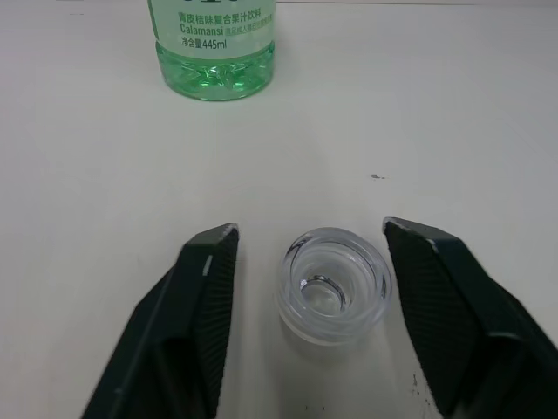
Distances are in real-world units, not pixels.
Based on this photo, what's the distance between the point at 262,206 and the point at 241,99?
It's about 74 millimeters.
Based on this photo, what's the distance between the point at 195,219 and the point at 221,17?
It's about 89 millimeters.
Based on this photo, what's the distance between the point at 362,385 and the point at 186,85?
It's about 151 millimeters.
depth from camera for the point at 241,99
Depth: 176 millimeters.
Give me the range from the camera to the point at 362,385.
90 millimeters.
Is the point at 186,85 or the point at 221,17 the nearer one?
The point at 221,17 is nearer the lens.
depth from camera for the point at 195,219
About 122 millimeters from the camera.
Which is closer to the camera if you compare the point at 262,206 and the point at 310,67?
The point at 262,206, I think.
